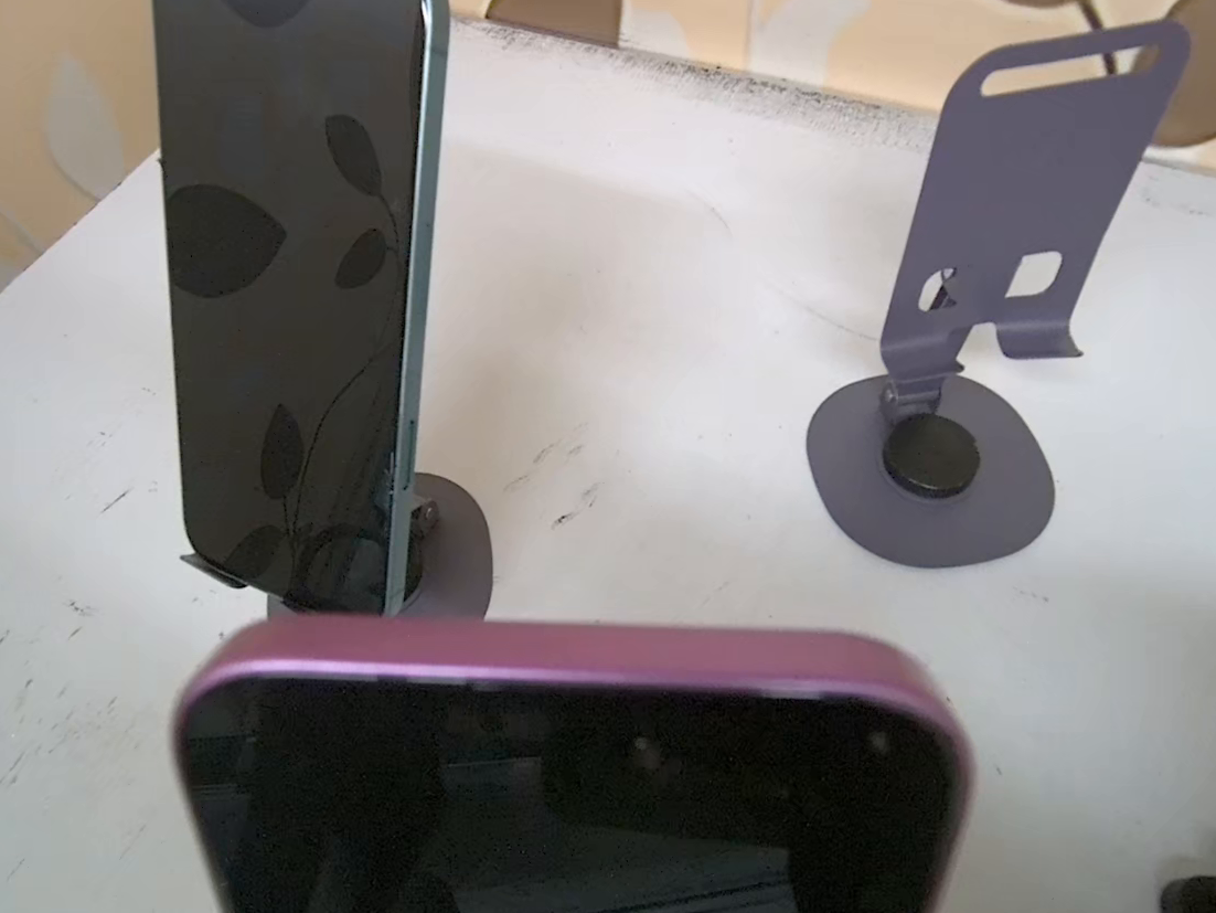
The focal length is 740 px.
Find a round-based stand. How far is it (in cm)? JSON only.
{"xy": [924, 529], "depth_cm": 26.2}
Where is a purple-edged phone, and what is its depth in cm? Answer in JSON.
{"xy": [578, 860], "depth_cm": 7.0}
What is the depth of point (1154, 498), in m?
0.263
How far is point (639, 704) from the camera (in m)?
0.061
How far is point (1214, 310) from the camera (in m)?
0.300
